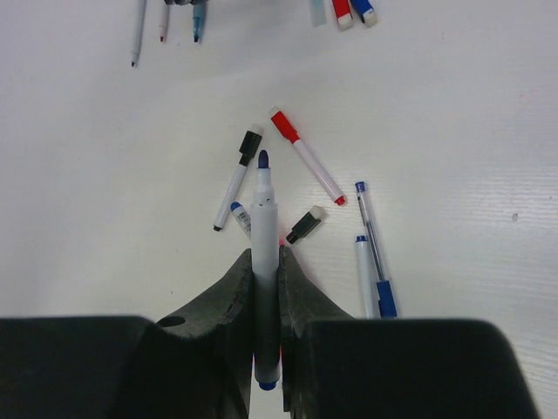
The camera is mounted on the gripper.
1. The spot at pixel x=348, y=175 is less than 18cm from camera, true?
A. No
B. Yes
A
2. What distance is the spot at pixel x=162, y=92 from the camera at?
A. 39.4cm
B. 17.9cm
A
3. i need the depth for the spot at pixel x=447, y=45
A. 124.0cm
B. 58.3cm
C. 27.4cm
C
